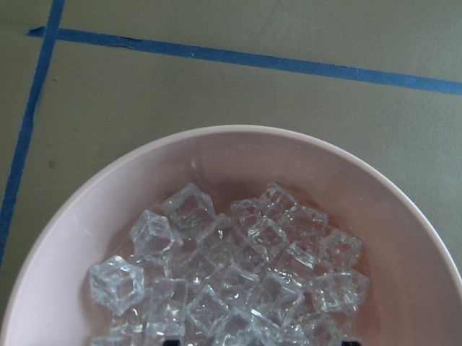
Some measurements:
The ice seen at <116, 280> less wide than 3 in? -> yes
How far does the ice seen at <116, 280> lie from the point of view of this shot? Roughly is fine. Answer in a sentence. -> The distance between the lens and the ice seen at <116, 280> is 8 in.
